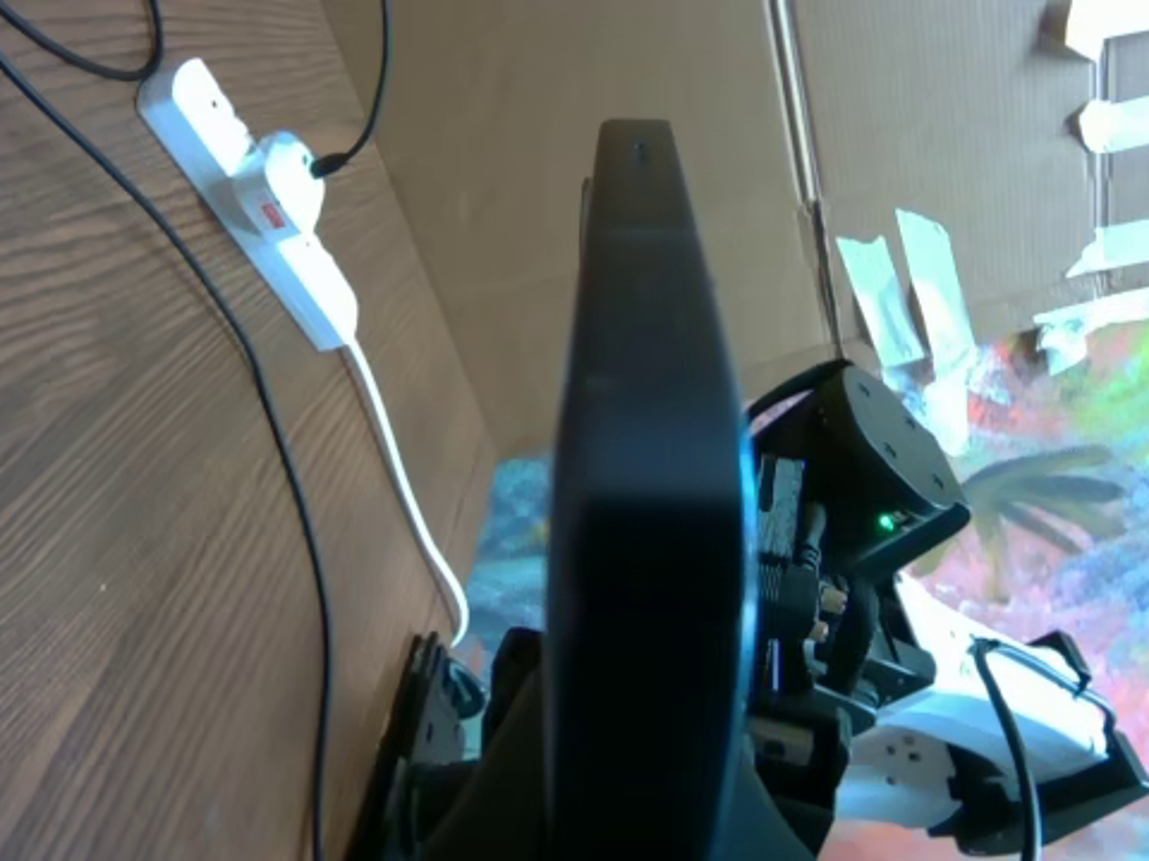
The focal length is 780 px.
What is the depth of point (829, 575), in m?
0.27
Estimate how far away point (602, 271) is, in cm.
7.5
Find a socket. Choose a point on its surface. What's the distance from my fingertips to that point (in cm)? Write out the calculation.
Where the fingertips would meet: at (580, 706), depth ≈ 9.5 cm
Socket: at (228, 163), depth ≈ 46.6 cm
Forward = object depth - fingertip depth = 46.6 - 9.5 = 37.1 cm
Right of the fingertips ≈ -21.6 cm
Down from the fingertips ≈ -19.5 cm
Total distance = sqrt(forward^2 + right^2 + down^2) = sqrt(37.1^2 + (-21.6)^2 + (-19.5)^2) = 47.2 cm
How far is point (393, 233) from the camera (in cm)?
81.4
